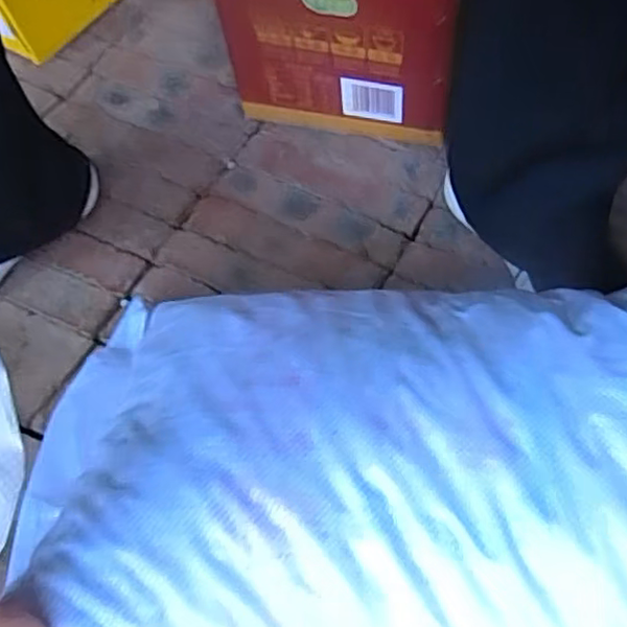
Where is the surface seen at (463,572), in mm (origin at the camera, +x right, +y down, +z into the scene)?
(85, 148, 337)

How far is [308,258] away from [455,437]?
36.8cm

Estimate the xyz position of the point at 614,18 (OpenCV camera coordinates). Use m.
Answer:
(0.214, -0.203, 0.457)

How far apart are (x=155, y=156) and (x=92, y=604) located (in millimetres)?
556

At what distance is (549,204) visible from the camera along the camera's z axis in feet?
1.780

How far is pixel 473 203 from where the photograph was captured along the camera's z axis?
0.607 metres

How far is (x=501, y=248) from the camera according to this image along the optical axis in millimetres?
614

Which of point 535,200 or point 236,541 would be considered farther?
point 535,200

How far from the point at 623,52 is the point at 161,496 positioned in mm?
440

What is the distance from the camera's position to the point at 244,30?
0.702 m

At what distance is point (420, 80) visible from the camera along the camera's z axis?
691mm

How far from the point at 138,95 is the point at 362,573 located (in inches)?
26.42

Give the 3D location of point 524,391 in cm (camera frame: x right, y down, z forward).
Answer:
(13.1, 4.9, 37.6)

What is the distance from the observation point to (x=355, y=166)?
0.758 metres

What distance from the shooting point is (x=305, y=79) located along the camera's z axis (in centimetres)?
73.2

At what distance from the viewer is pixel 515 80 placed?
0.536m

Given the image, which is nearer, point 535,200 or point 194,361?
point 194,361

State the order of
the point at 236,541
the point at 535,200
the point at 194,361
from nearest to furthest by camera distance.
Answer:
the point at 236,541, the point at 194,361, the point at 535,200

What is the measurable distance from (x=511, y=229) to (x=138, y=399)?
35.9 cm

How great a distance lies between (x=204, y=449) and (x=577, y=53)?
0.394 metres

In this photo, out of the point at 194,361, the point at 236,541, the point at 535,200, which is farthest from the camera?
the point at 535,200

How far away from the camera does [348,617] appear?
1.118 feet
